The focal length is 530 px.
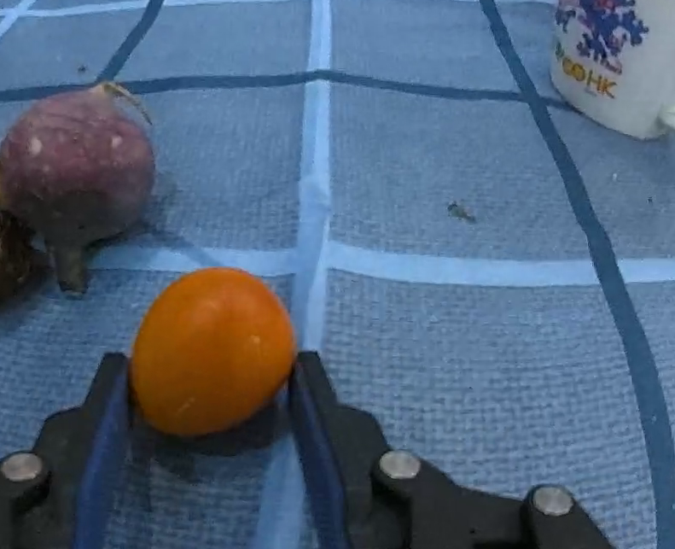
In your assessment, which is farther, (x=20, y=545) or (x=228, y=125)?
(x=228, y=125)

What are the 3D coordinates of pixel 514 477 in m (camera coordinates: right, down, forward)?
(0.046, 0.050, 0.118)

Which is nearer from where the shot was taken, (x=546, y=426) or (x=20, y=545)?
(x=20, y=545)

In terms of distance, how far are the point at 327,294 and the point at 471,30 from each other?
197mm

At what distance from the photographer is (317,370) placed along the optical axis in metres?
0.111

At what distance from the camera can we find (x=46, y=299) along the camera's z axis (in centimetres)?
14.4

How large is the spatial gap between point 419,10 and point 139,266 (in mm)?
219

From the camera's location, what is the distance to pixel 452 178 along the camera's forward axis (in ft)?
0.607

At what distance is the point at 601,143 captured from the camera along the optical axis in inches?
8.24

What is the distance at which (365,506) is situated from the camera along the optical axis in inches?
3.05

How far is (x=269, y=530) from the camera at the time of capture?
0.109m

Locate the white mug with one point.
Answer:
[641, 20]

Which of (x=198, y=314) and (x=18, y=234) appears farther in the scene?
(x=18, y=234)

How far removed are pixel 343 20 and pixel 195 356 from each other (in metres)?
0.221

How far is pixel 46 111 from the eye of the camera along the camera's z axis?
5.03 inches

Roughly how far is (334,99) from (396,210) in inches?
2.59

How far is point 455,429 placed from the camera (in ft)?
0.415

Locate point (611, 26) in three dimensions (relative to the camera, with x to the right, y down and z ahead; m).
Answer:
(0.124, -0.099, 0.183)
